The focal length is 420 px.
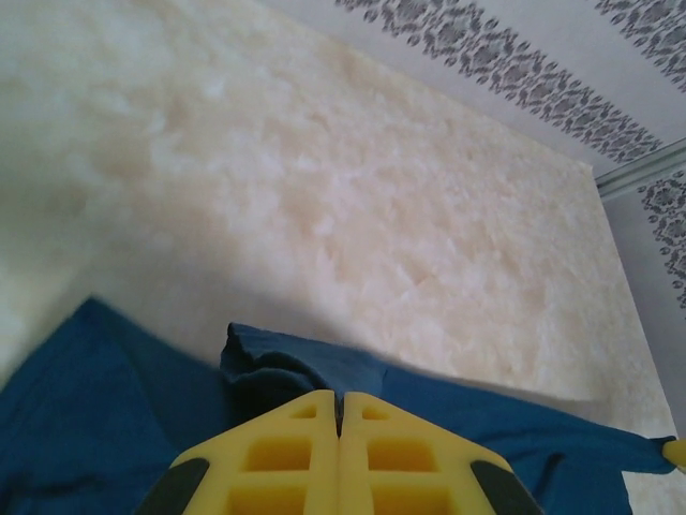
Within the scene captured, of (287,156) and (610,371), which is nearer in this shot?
(287,156)

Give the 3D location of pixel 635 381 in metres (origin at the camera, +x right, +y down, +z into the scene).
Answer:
(0.419, 0.169, 0.585)

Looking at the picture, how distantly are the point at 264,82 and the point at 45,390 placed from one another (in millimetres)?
279

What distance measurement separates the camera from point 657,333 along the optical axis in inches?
27.73

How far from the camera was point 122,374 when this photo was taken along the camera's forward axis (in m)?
0.23

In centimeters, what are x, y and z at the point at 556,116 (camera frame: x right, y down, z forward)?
(31.8, -20.8, 60.1)

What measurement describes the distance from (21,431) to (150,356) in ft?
0.21

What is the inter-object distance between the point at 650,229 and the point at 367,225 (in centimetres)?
63.4

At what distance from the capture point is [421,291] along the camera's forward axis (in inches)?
15.37

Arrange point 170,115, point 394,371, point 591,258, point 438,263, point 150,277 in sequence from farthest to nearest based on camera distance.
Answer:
point 591,258 > point 438,263 > point 394,371 > point 170,115 > point 150,277

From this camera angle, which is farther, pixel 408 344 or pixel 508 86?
pixel 508 86

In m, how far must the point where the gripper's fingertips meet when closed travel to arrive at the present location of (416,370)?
0.28

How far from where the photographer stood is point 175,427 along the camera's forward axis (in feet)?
0.76

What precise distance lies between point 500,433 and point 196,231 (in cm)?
30.7

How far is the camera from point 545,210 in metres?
0.59

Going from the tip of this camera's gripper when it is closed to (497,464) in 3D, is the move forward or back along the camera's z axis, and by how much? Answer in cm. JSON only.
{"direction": "back", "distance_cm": 3.1}

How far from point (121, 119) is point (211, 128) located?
0.205ft

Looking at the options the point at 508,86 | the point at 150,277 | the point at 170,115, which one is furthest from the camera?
the point at 508,86

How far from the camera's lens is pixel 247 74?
0.35m

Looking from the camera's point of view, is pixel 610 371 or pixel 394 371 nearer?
pixel 394 371

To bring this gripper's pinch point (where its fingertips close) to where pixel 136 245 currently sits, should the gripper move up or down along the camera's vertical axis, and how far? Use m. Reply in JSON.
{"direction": "up", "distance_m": 0.044}

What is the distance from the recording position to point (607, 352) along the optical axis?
56.5cm

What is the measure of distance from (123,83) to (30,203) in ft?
0.35

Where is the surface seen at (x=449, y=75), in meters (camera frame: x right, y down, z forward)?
(0.137, -0.223, 0.504)

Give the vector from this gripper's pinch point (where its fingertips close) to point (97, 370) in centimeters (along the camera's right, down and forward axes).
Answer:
(-12.6, 2.3, 12.5)

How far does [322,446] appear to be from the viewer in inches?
2.66

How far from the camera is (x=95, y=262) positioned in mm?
240
